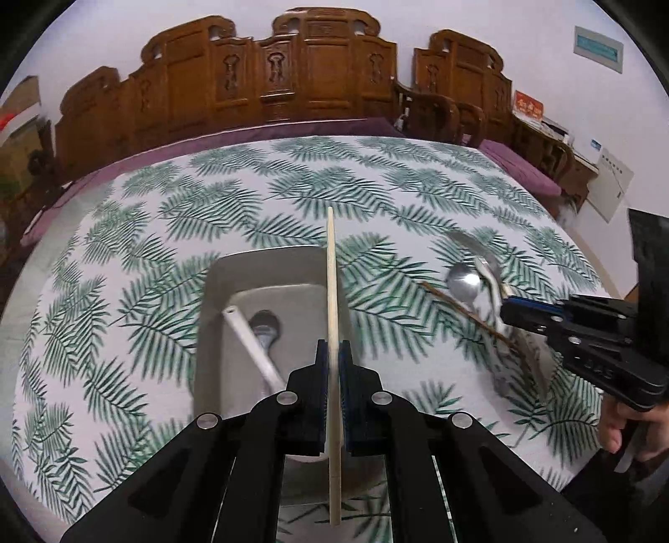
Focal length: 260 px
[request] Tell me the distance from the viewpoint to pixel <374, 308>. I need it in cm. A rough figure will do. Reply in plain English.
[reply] Pixel <374, 308> lies at roughly 26cm from the camera.
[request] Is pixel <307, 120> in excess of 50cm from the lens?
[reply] yep
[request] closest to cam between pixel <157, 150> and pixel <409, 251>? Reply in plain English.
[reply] Between pixel <409, 251> and pixel <157, 150>, the nearer to the camera turns out to be pixel <409, 251>.
